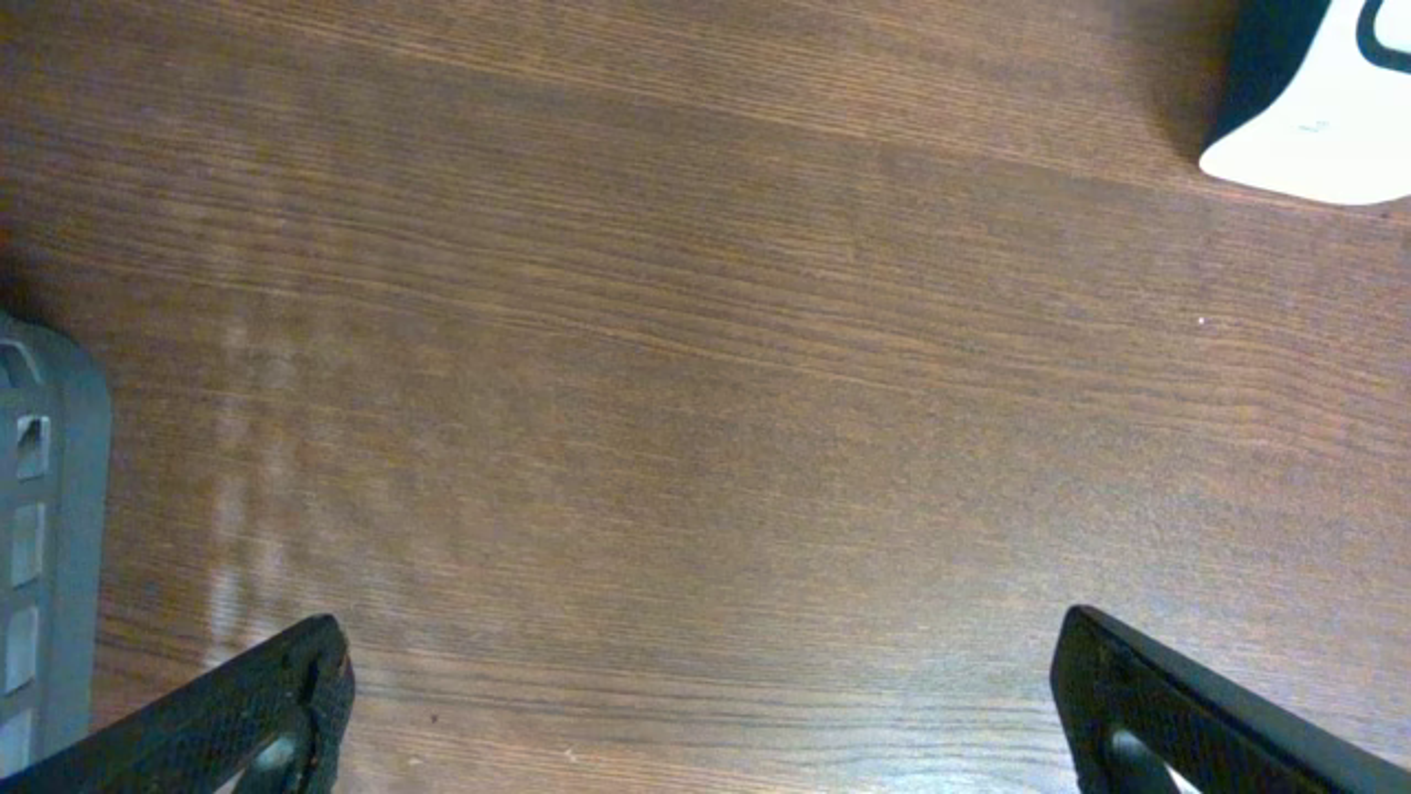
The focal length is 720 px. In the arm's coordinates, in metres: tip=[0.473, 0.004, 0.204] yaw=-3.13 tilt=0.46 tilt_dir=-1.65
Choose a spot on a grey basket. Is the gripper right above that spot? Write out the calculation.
Grey basket: pixel (56, 409)
Going straight down, the gripper lands at: (682, 479)
Gap right in the picture: about -0.233 m
Gap up in the picture: about 0.029 m
Picture right, in the arm's axes = (cos(yaw), sin(yaw)) = (cos(-3.13), sin(-3.13)) = (-1.000, -0.012)
Picture up, in the arm's axes = (-sin(yaw), cos(yaw)) = (0.012, -1.000)
Move = gap right * picture right + gap up * picture up = -0.233 * (-1.000, -0.012) + 0.029 * (0.012, -1.000) = (0.233, -0.026) m
Goal = tip + move = (0.473, 0.004) + (0.233, -0.026) = (0.706, -0.022) m
Distance to move = sqrt(0.233^2 + (-0.026)^2) = 0.234 m
Lined up (within 0.02 m)? 0.234 >= 0.02, so no
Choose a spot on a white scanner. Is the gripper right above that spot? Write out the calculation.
White scanner: pixel (1310, 140)
Going straight down, the gripper lands at: (682, 479)
Gap right in the picture: about 0.242 m
Gap up in the picture: about 0.137 m
Picture right, in the arm's axes = (cos(yaw), sin(yaw)) = (cos(-3.13), sin(-3.13)) = (-1.000, -0.012)
Picture up, in the arm's axes = (-sin(yaw), cos(yaw)) = (0.012, -1.000)
Move = gap right * picture right + gap up * picture up = 0.242 * (-1.000, -0.012) + 0.137 * (0.012, -1.000) = (-0.240, -0.140) m
Goal = tip + move = (0.473, 0.004) + (-0.240, -0.140) = (0.233, -0.136) m
Distance to move = sqrt((-0.240)^2 + (-0.140)^2) = 0.278 m
Lined up (within 0.02 m)? 0.278 >= 0.02, so no
